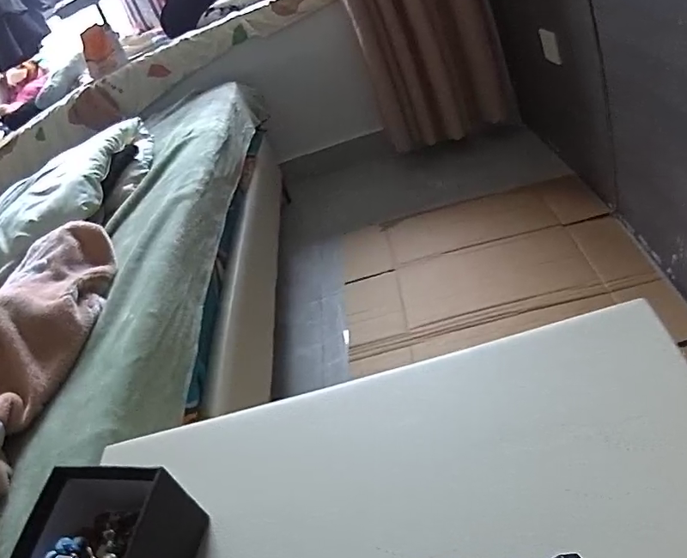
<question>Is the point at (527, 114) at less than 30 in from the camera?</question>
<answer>Nope</answer>
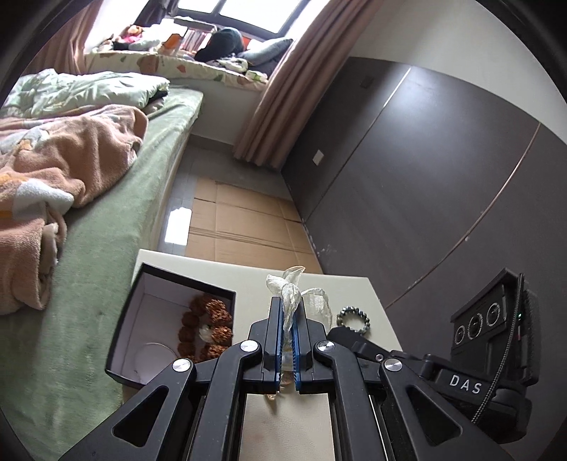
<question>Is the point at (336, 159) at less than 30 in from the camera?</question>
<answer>Nope</answer>
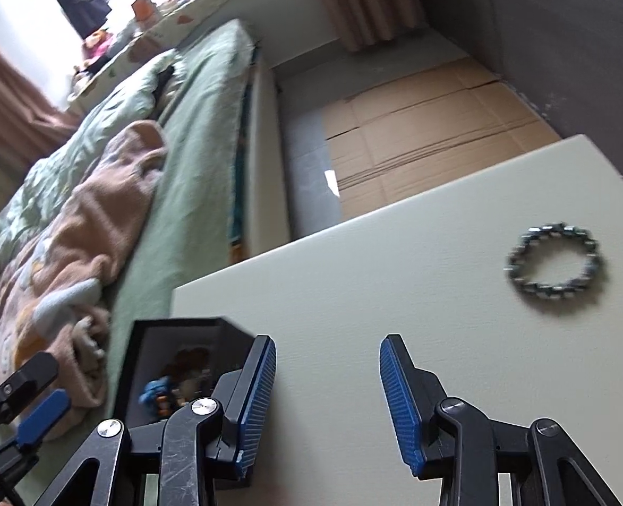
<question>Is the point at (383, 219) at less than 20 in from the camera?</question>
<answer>Yep</answer>
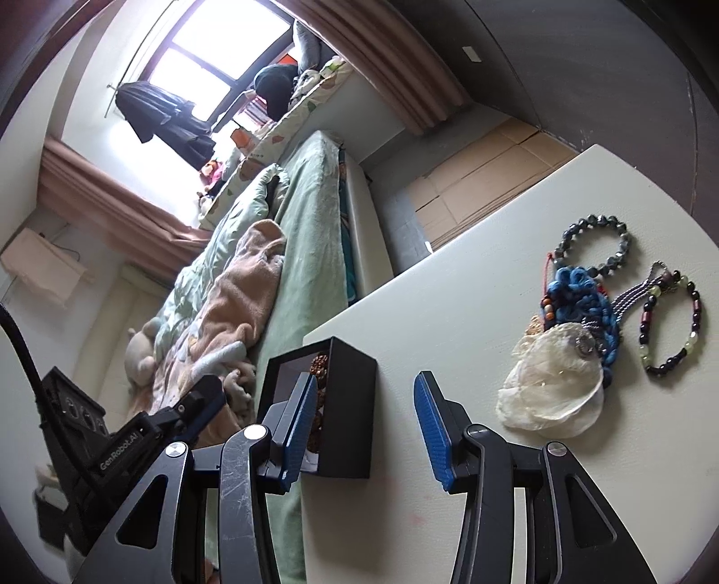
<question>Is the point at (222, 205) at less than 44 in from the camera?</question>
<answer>Nope</answer>
